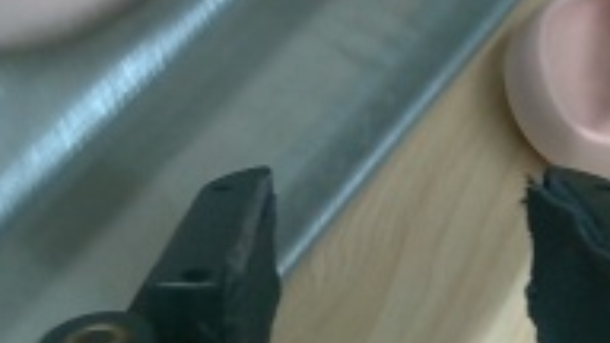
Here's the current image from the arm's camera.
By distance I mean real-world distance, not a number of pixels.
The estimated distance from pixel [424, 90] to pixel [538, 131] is 6.2 cm.
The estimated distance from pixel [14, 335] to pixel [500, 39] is 27.5 cm.
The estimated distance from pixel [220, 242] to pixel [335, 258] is 22.7 cm.
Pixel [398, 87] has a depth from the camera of 35.1 cm.
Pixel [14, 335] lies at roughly 30.4 cm from the camera.
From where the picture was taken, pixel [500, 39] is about 36.3 cm away.
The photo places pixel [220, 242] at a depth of 9.1 cm.
